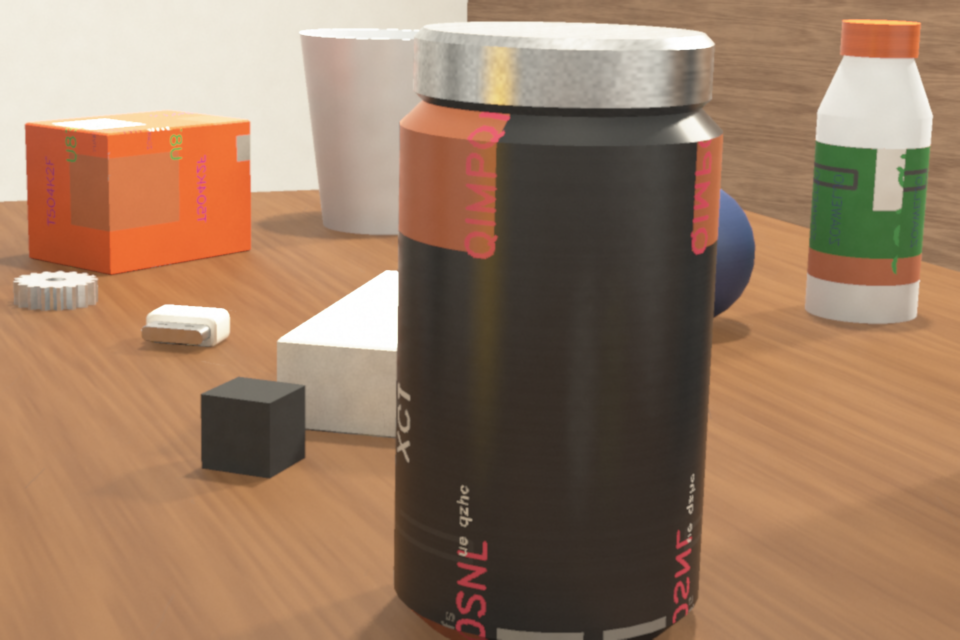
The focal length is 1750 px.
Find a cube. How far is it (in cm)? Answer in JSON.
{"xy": [253, 427], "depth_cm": 47.7}
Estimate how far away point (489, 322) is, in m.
0.35
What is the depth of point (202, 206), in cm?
78.2
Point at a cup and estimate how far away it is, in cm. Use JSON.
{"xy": [358, 122], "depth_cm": 84.4}
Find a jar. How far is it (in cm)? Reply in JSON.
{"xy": [554, 328], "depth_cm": 34.3}
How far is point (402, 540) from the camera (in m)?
0.38
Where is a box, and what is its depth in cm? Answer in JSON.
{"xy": [137, 190], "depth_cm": 75.0}
